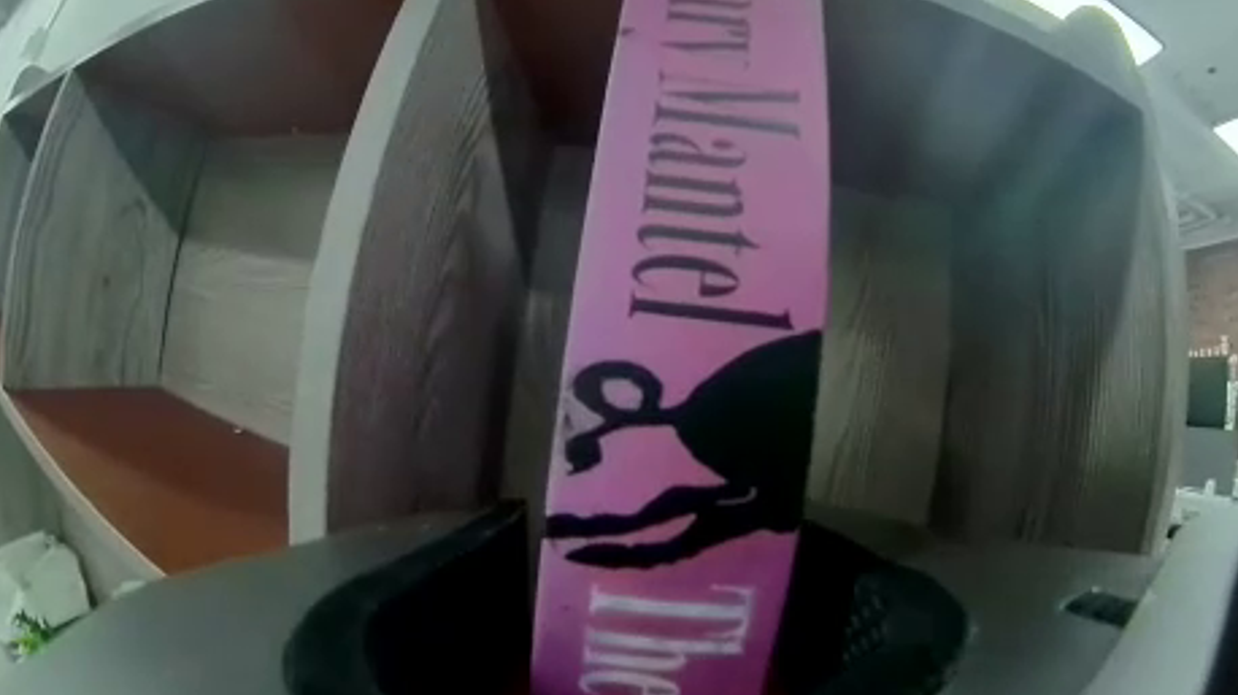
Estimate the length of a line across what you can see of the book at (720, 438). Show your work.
True span ≈ 2.9 cm
Edge pixels: (557, 418), (809, 449)
Apparent span = √((809 − 557)² + (449 − 418)²) = 254 px
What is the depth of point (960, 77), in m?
0.115
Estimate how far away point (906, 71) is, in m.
0.121
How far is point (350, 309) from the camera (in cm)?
7.9
